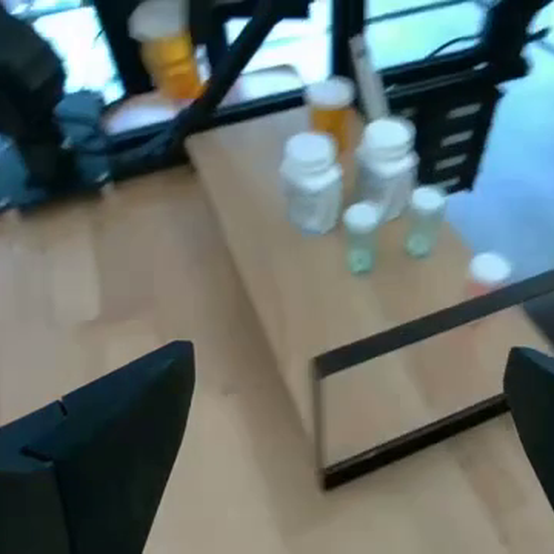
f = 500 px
Operator: To grab the white cap located at (488, 266) from the side while staying clear of the bottle located at (310, 166), approach from its right or left side, camera's view?
Robot: right
Operator: If a scanner read this picture from top to bottom, which of the bottle located at (310, 166) or the white cap located at (488, 266) would get scanned first?
Robot: the bottle
Operator: Assuming the lens faces south, is the bottle located at (310, 166) east or west of the white cap located at (488, 266)?
Robot: east
